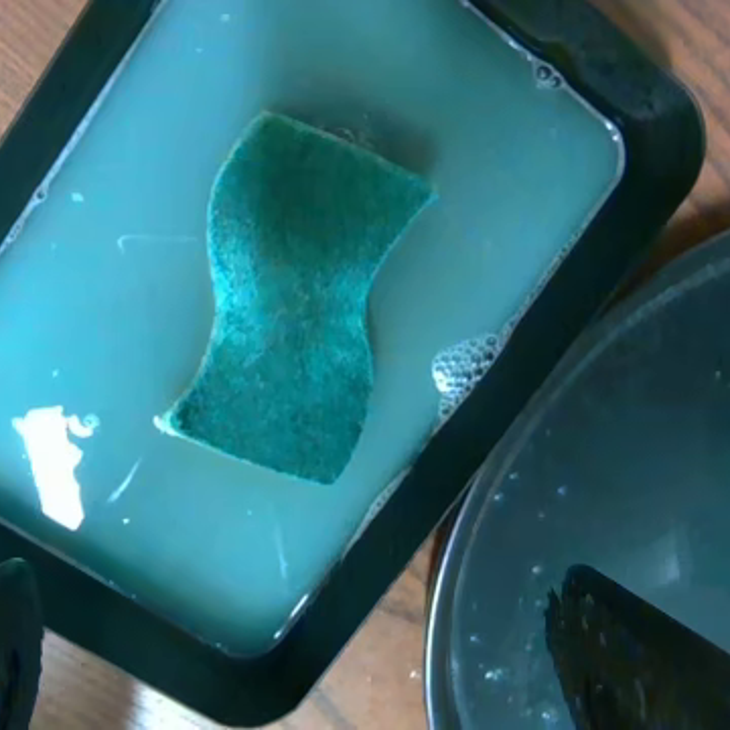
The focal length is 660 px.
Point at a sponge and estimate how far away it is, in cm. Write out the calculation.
Location: (293, 305)
Edge pixels: (243, 459), (338, 138)
Apparent size = √((338 - 243)² + (459 - 138)²) = 335 px
Real size ≈ 10.8 cm
Depth = focal length × real size / apparent size = 660 × 10.8 / 335 = 21.3 cm
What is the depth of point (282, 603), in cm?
26.8
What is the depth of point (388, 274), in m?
0.246
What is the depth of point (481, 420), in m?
0.244
